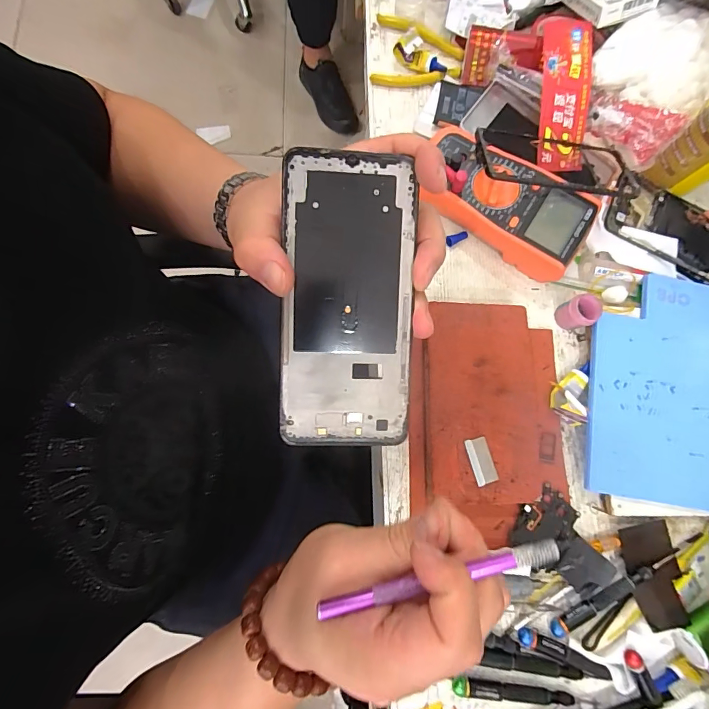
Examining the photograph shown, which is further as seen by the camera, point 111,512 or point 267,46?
point 267,46

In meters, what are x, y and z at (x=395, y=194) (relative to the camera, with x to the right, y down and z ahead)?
(0.023, -0.088, 0.222)

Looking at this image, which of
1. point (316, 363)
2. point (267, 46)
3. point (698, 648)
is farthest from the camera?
point (267, 46)

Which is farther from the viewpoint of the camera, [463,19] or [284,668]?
[463,19]

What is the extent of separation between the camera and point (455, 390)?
36.2 cm

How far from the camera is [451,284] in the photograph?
16.40 inches

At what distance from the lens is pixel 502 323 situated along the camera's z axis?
38.1cm

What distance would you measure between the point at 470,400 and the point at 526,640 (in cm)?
21.0

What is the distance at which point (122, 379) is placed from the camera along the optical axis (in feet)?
0.920

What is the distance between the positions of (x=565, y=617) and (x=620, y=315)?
283mm

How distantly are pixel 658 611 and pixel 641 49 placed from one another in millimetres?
561

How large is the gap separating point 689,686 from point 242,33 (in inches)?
72.15

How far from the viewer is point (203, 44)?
1379 mm

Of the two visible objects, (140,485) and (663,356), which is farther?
(663,356)

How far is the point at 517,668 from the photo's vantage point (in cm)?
34.6

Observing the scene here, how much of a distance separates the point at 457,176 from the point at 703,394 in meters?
0.317

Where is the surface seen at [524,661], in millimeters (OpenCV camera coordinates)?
(145, 261, 349)

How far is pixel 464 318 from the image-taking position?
378 mm

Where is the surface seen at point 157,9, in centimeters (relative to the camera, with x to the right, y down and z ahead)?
(-65.7, -115.4, 135.9)

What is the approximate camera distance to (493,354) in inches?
14.64

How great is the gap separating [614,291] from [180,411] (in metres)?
0.431

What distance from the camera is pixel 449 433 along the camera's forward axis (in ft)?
1.166

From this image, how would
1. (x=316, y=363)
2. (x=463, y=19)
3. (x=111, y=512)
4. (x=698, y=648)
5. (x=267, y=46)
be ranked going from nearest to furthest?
(x=316, y=363), (x=111, y=512), (x=698, y=648), (x=463, y=19), (x=267, y=46)
